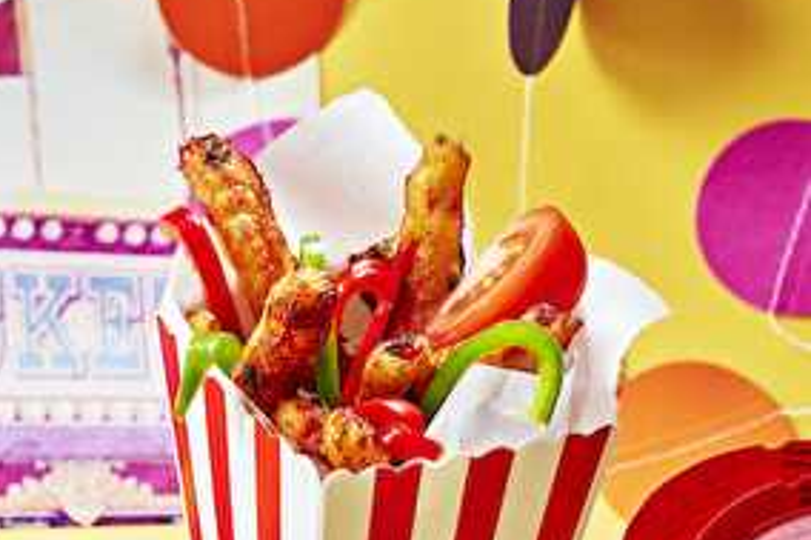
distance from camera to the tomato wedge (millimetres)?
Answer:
559 millimetres
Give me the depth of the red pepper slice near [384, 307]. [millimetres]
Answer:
571 millimetres
